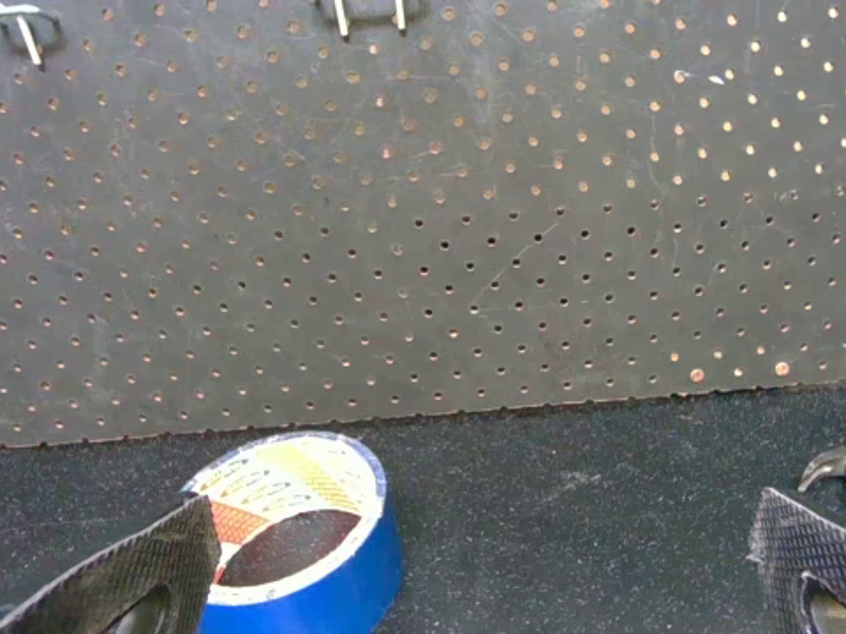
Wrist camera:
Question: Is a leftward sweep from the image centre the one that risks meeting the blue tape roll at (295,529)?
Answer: Yes

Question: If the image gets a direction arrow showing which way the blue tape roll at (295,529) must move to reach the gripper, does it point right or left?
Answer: Right

